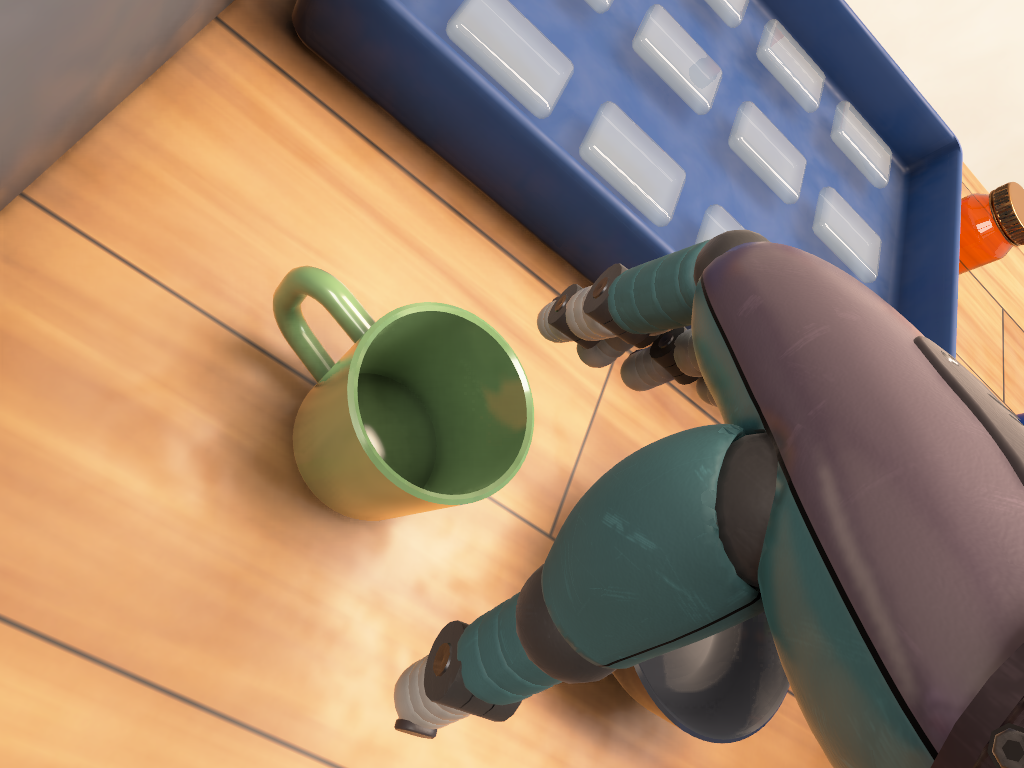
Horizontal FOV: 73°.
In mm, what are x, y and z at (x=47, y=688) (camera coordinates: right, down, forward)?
(-154, 101, 228)

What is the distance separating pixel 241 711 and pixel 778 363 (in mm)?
244

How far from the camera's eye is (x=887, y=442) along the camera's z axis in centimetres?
8.2

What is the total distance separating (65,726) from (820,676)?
0.821 feet

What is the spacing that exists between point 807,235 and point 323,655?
1.583 ft

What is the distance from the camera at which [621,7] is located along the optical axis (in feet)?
1.660

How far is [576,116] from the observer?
17.48 inches

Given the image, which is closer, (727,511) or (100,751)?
(727,511)

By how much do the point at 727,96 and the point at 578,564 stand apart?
53.8cm

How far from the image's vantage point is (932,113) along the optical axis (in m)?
0.648

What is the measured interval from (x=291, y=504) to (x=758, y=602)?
0.229 meters

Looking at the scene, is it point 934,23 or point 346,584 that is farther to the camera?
point 934,23

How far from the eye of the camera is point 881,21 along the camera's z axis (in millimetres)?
2114

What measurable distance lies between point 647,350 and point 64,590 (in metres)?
0.215

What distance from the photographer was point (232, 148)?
0.317 meters

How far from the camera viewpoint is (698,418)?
44.0 centimetres

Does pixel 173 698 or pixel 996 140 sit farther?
pixel 996 140

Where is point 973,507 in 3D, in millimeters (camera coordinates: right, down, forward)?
(49, 13, 74)

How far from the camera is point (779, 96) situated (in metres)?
0.600

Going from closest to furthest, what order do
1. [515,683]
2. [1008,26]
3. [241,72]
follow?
[515,683] < [241,72] < [1008,26]

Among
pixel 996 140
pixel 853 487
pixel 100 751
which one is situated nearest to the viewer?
pixel 853 487

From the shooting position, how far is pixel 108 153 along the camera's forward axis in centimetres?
28.6

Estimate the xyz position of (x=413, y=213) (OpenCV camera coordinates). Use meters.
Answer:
(-0.052, -0.089, 0.363)
